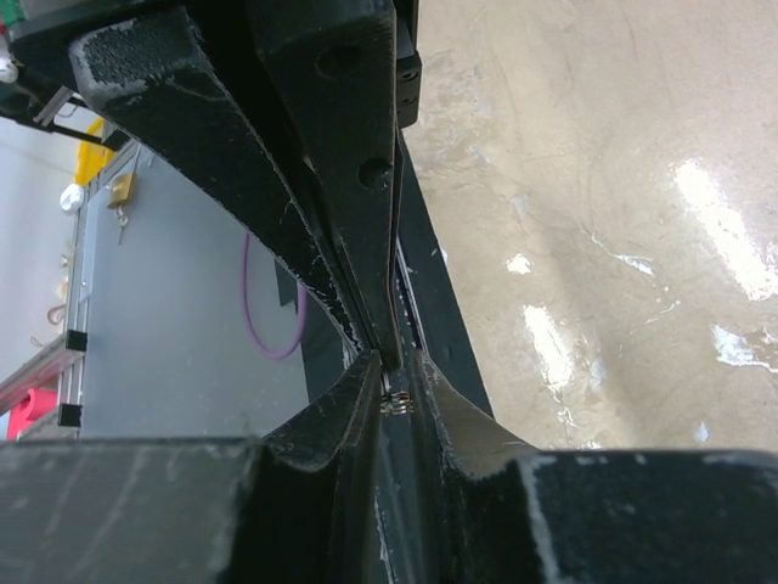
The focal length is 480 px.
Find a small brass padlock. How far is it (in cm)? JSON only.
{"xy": [123, 189], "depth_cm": 71.7}
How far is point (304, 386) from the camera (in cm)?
41.1
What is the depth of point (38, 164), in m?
2.53
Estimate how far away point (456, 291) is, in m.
0.36
